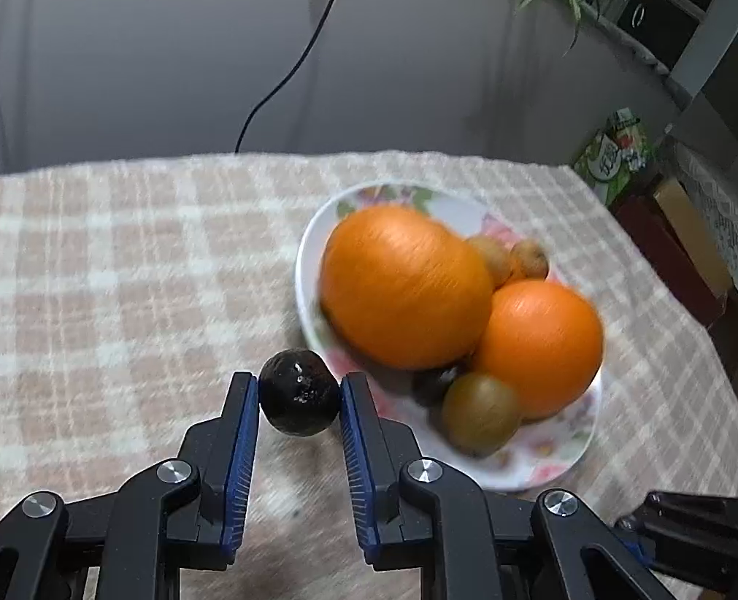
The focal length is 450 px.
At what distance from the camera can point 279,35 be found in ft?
1.157

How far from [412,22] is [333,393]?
17.02 inches

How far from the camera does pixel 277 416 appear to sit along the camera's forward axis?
116 mm

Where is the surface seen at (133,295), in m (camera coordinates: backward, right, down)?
(-0.179, -0.104, -0.001)

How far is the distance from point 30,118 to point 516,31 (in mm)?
561

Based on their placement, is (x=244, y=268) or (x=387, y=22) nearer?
(x=244, y=268)

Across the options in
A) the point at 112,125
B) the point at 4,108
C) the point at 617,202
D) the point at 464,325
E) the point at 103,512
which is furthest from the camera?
the point at 617,202

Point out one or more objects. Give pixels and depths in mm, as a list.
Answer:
- kiwi (480, 412): 165 mm
- flowered plate (541, 459): 182 mm
- small dark round fruit (300, 393): 114 mm

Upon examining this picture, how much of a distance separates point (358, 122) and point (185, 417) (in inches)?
16.73

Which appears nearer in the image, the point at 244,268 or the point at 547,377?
the point at 547,377

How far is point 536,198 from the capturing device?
40.3 cm

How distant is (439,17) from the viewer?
0.417 meters

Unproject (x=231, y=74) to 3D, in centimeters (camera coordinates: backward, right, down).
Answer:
(-36.2, -12.3, -20.8)

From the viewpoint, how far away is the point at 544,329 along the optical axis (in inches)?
7.22

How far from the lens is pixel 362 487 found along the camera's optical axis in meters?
0.081

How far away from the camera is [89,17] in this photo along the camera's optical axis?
244mm

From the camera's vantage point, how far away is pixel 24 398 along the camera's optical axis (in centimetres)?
13.1

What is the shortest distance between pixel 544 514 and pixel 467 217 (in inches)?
8.73
